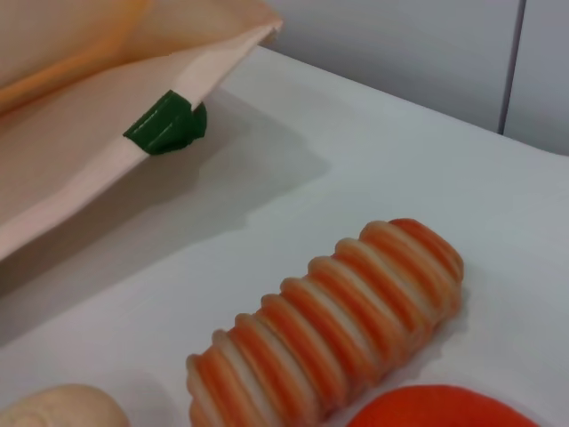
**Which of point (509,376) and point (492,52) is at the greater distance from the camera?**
point (492,52)

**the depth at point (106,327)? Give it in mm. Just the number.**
278

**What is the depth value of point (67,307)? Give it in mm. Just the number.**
291

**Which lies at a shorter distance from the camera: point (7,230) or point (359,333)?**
point (359,333)

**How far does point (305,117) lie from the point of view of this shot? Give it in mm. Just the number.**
401

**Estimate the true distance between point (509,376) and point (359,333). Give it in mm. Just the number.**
72

